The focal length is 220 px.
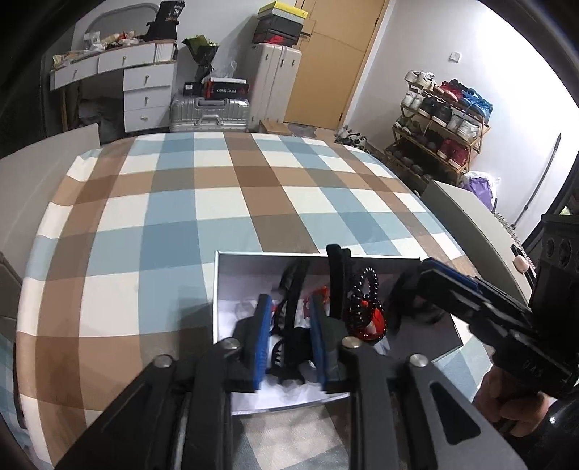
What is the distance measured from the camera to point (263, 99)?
1282 millimetres

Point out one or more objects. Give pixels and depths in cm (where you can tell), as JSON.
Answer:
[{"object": "black strap", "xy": [293, 307], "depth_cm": 14.1}, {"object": "silver suitcase", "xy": [210, 114], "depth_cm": 105.7}, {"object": "wooden door", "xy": [336, 61], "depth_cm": 158.4}, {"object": "white open box", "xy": [222, 289]}, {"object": "black spiral coil", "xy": [363, 300]}, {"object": "shoe rack", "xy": [457, 138], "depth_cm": 100.7}]

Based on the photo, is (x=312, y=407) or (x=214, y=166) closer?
(x=312, y=407)

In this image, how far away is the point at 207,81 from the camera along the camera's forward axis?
37.24 inches

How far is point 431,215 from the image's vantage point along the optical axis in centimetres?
41.9

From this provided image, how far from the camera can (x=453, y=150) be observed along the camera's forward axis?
1044mm

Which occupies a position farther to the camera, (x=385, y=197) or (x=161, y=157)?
(x=385, y=197)

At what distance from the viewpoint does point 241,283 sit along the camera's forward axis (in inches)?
6.30

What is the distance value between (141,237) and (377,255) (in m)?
0.286

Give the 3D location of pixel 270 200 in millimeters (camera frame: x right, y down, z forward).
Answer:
(-26, -62, 296)

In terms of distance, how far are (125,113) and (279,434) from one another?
5.595 ft

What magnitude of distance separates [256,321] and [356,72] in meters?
2.574

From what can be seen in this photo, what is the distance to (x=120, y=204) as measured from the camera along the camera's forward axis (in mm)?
221

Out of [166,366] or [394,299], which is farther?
[394,299]

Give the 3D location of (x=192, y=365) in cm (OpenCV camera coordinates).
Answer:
(-3.6, 4.4, 6.8)

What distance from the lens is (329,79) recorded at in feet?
5.698

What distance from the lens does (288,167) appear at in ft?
1.235

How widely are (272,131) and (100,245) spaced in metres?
1.286
